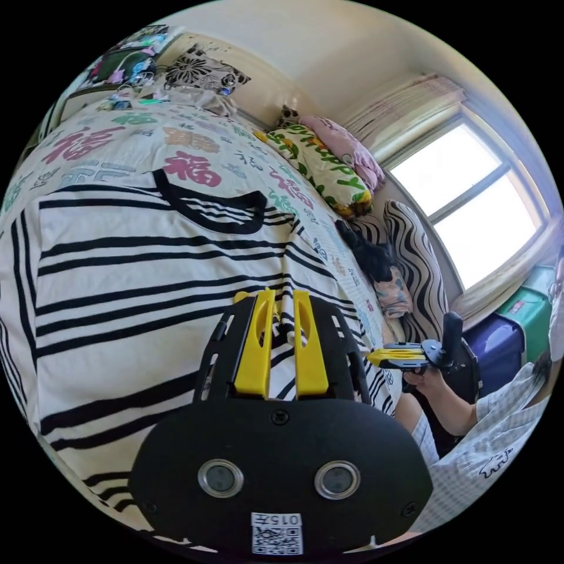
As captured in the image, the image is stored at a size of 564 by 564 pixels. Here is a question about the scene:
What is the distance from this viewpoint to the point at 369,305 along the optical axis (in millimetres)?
585

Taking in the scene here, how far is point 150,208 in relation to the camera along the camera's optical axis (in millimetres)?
164

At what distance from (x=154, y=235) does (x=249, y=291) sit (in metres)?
0.151

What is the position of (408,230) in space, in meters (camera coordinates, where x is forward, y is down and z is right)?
(0.857, -0.378, 0.808)

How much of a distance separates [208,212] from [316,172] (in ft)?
3.440

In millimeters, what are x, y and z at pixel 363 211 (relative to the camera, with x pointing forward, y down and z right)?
(1194, -632, 655)

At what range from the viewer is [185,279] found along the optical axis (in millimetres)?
175

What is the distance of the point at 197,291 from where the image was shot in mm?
179

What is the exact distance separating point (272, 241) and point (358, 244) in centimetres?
61.5

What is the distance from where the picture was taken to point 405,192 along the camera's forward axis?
1.144 meters

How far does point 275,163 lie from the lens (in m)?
0.687

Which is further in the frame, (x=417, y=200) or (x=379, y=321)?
(x=417, y=200)

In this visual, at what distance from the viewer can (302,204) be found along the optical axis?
57.4cm

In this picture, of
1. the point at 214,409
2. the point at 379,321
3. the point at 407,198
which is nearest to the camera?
the point at 214,409

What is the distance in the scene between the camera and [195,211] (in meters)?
0.214

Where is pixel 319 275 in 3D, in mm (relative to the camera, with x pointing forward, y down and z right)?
(365, -29, 79)

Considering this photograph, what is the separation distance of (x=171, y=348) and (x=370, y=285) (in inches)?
31.45

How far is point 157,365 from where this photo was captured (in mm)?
118

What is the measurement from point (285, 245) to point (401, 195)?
1583 mm

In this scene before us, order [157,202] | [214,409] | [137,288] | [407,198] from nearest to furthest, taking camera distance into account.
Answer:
[214,409], [137,288], [157,202], [407,198]

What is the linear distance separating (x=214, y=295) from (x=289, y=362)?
0.449 feet

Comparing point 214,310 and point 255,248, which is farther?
point 255,248

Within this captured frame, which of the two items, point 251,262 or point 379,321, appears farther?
point 379,321
